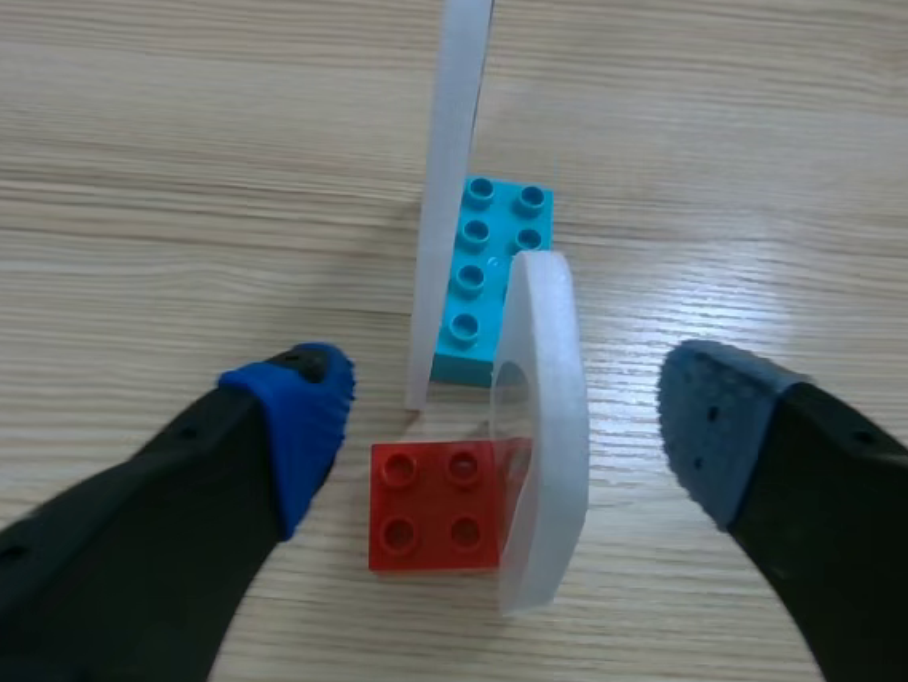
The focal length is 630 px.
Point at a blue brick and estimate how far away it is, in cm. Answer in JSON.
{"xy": [506, 216], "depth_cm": 19.1}
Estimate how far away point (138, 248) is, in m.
0.205
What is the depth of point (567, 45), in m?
0.256
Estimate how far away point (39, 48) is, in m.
0.239
